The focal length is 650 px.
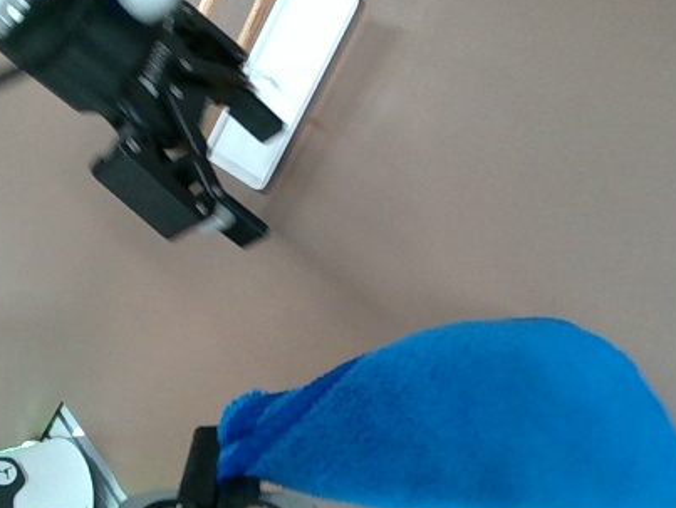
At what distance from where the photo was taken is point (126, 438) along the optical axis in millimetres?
797

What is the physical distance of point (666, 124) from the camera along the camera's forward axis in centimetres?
54.0

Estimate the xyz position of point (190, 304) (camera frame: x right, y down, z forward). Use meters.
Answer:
(-0.179, 0.061, 0.775)

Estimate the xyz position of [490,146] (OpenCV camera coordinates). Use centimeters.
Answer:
(13.9, -9.9, 61.1)

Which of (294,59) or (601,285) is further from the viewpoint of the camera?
(294,59)

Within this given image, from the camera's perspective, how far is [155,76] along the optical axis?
0.344 meters

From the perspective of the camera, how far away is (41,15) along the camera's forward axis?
296 millimetres

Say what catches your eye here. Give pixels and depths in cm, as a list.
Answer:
- towel (488,423): 18.1 cm

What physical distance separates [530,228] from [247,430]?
47.5cm

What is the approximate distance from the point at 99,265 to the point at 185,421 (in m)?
0.260

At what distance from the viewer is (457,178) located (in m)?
0.624

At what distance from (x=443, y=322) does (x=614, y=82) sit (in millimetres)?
253

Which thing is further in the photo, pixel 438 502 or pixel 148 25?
pixel 148 25

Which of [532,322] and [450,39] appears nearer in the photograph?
[532,322]

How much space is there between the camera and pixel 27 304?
93.9 cm

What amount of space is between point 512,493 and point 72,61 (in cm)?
28.2

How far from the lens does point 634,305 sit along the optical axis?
535 millimetres

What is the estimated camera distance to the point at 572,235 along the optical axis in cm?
56.6
